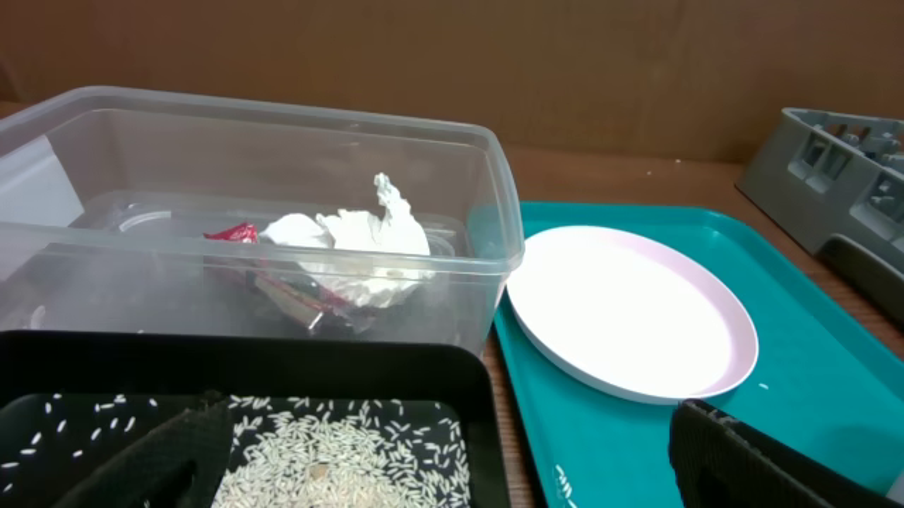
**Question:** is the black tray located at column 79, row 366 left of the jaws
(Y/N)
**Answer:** Y

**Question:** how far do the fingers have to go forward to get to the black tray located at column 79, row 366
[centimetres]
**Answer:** 12.0

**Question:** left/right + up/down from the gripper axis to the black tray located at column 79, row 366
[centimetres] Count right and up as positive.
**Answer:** -19.9, -8.8

